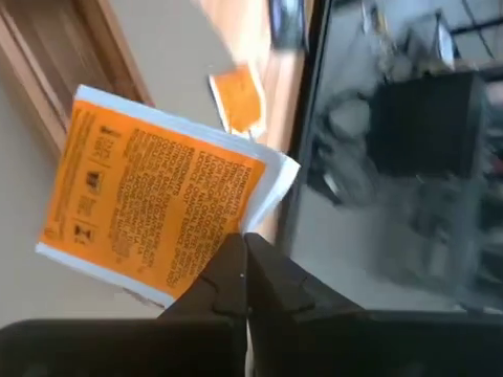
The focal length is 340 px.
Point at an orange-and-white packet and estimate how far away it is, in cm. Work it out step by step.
Location: (167, 183)
Edge pixels: (131, 290), (190, 121)
Apparent size = sqrt((190 - 131)**2 + (290 - 121)**2) = 179 px
True size ~ 6.0 cm
Distance from the camera = focal length * true size / apparent size = 340 * 6.0 / 179 = 11.4 cm
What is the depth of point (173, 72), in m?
0.321
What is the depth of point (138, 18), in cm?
29.3
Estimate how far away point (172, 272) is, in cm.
11.2
